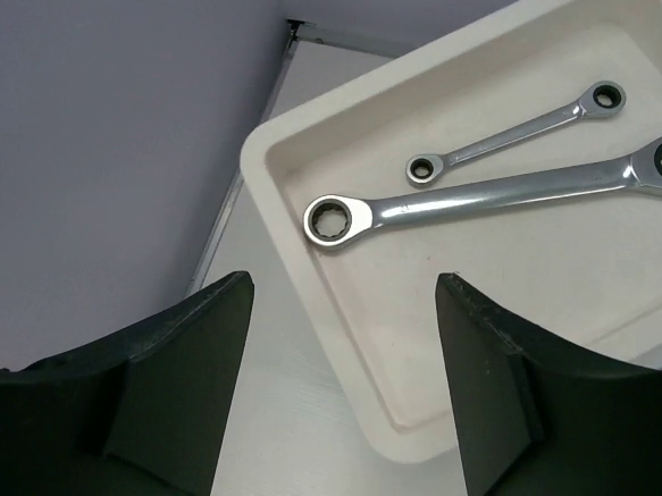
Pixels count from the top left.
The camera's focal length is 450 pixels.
To line up with the tray near [614, 271], the gripper must shift right.
The approach depth from the fingertips to the tray near [614, 271] is about 2.1 inches.
Lining my fingers up with the larger wrench near [639, 171] takes a sideways move of 6.3 inches to the right.
The gripper's remaining advance to be level with the larger wrench near [639, 171] is 3.9 inches.
Along where the gripper points, the separation between its tips and the smaller wrench near [604, 99] is 5.9 inches.
Centering the tool tip on the smaller wrench near [604, 99] calls for a sideways translation of 6.1 inches to the right.
